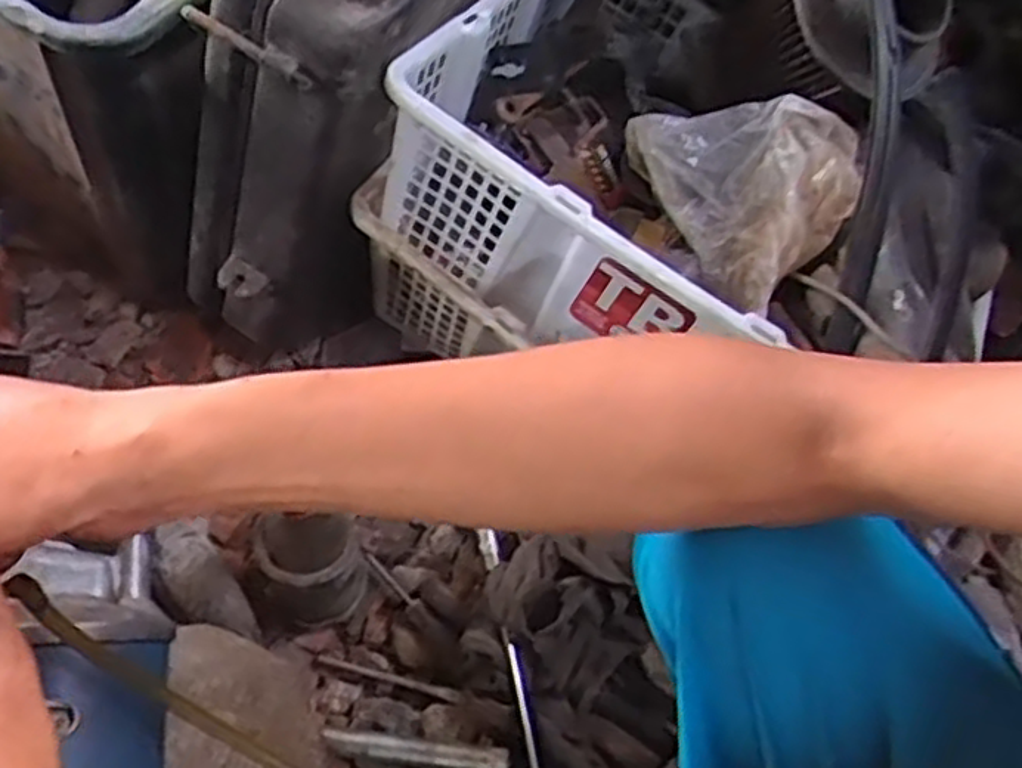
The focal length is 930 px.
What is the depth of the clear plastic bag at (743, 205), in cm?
68.8
